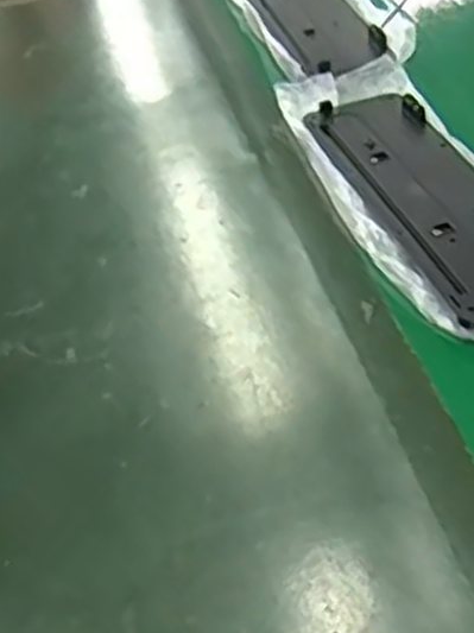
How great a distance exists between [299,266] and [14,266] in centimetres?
25.4

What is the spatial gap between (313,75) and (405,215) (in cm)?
23.6

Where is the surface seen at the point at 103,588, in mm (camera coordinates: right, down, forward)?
(-80, 164, 547)

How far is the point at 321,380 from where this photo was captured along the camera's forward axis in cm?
64.5

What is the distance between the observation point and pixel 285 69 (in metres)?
0.976

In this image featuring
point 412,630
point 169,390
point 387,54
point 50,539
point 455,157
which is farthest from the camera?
point 387,54

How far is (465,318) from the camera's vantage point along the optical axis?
0.658 m

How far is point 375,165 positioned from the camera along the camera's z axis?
0.827m

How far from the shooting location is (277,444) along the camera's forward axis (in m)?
0.606

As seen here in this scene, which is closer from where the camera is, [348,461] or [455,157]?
[348,461]

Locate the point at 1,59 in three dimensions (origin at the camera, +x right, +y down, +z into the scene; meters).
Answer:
(-0.298, -0.326, 1.203)

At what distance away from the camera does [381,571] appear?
1.705 ft

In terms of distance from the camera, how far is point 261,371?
2.172 ft

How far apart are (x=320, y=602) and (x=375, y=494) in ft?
0.269

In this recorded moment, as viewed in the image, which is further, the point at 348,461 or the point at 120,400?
the point at 120,400

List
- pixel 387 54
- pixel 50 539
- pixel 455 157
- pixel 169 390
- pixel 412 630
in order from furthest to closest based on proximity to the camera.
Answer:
pixel 387 54 > pixel 455 157 > pixel 169 390 > pixel 50 539 > pixel 412 630

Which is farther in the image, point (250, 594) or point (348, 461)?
point (348, 461)

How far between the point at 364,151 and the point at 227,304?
23.7 cm

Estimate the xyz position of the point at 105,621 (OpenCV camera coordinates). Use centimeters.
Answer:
(-7.7, 17.8, 53.1)

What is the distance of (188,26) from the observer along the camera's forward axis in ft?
3.781

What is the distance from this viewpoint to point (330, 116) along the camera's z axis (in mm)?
907

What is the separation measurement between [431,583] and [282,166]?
0.465 m

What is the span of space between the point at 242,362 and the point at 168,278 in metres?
0.117
